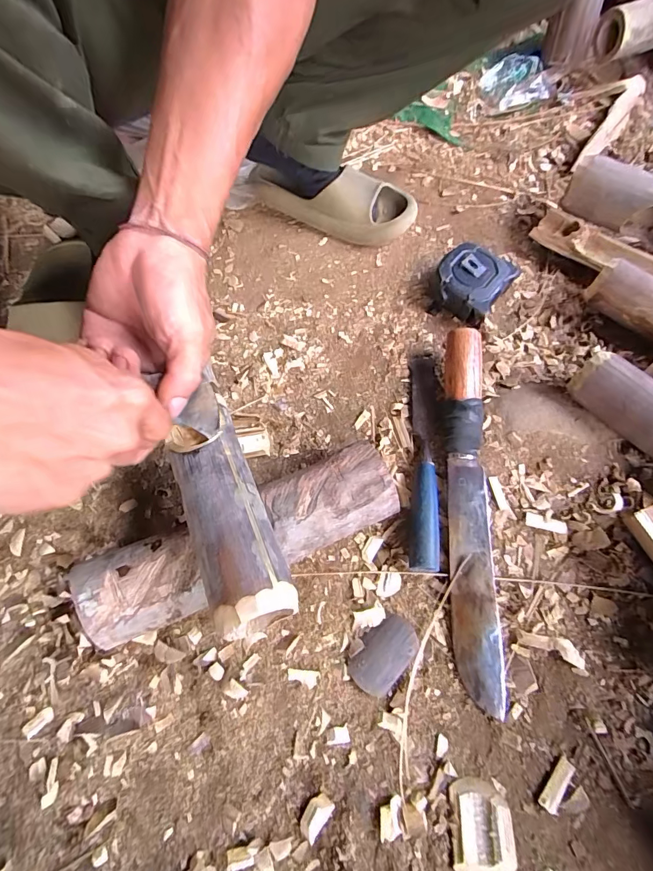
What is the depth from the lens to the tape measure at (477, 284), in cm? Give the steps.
Edges: (491, 252), (446, 311)
True span across the view ≈ 8.7 cm
Apparent span = √((491 - 446)² + (311 - 252)²) = 74 px
Focal length ≈ 420 px
Depth = focal length · true span / apparent span = 420 · 8.7 / 74 = 49.4 cm
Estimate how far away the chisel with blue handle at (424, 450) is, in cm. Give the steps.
Edges: (426, 356), (424, 572)
True span across the view ≈ 21.6 cm
Apparent span = √((426 - 424)² + (572 - 356)²) = 216 px
Depth = focal length · true span / apparent span = 420 · 21.6 / 216 = 42.0 cm
